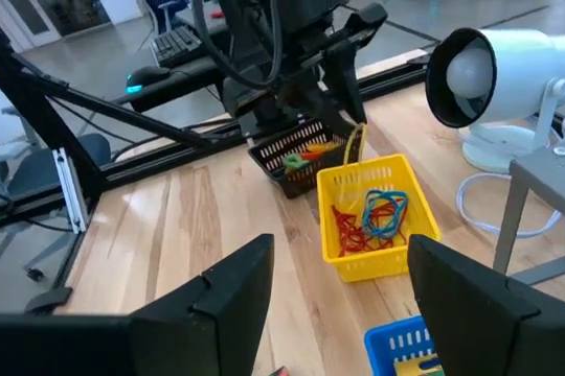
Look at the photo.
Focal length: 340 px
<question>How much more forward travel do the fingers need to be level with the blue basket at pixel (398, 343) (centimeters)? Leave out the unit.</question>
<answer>11.2</answer>
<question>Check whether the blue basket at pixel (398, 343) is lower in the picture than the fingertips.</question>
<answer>yes</answer>
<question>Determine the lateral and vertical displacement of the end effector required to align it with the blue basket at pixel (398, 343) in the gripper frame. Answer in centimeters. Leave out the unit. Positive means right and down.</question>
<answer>(+6.0, +15.3)</answer>
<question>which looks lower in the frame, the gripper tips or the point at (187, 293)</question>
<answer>the point at (187, 293)</answer>
